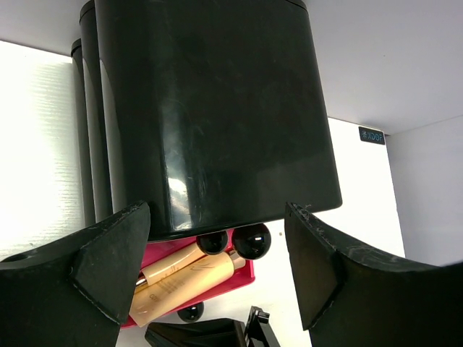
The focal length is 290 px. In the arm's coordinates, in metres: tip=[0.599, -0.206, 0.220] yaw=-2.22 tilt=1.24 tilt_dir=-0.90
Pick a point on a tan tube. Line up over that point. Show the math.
Tan tube: at (160, 298)
Going straight down, the gripper lands at: (202, 211)
Error right in the image ≈ 0.042 m (measured in the arm's xy plane; from this camera angle, the point appears left of the landing spot)
Error up in the image ≈ -0.065 m
Image right, in the arm's axes = (cos(yaw), sin(yaw)) = (cos(-2.22), sin(-2.22)) = (-0.605, -0.797)
Image up, in the arm's axes = (-sin(yaw), cos(yaw)) = (0.797, -0.605)
Move = error right × image right + error up × image up = 0.042 × (-0.605, -0.797) + (-0.065) × (0.797, -0.605) = (-0.077, 0.006) m
Goal = tip + move = (0.599, -0.206) + (-0.077, 0.006) = (0.522, -0.200) m
Length of the move = √((-0.077)² + 0.006²) = 0.077 m
Already lined up (within 0.02 m)? 0.077 ≥ 0.02, so no
